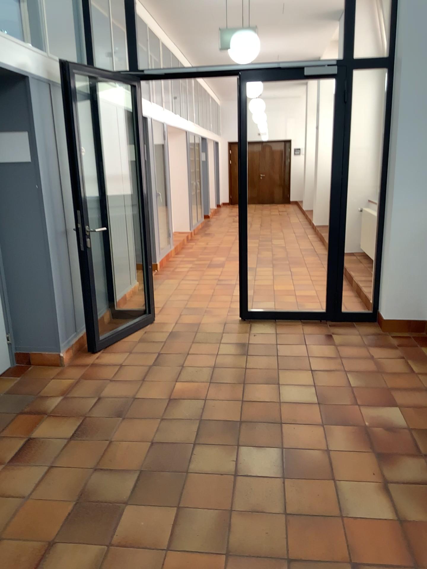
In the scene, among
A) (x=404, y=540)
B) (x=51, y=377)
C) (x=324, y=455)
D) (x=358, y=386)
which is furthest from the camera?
(x=51, y=377)

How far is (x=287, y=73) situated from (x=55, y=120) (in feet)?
6.52

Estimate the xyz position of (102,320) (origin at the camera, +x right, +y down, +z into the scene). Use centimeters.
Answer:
(-103, 39, 440)

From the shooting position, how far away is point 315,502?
2.17 metres

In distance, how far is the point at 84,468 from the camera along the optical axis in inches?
96.0

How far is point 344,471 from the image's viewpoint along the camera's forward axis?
2.37m

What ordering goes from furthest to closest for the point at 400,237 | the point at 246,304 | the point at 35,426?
the point at 246,304, the point at 400,237, the point at 35,426

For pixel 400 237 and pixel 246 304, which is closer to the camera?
pixel 400 237

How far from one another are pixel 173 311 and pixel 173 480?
2.59 m

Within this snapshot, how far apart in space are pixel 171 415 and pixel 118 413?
1.12 feet

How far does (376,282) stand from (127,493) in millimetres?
2906

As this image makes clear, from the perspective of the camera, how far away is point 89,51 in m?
4.36

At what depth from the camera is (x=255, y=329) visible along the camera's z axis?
4301 millimetres

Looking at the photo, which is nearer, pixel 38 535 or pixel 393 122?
pixel 38 535

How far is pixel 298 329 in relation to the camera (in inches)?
168

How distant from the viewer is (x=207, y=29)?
178 inches

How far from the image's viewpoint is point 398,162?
3.92 meters

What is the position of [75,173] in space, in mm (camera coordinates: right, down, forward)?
(-1064, -815, 3656)

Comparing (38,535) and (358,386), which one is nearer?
(38,535)

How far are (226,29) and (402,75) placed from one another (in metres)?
1.70

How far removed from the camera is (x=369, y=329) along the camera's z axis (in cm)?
422

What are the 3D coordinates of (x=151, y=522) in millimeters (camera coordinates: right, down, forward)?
(-271, 1078, 2078)

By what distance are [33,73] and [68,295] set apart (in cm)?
166
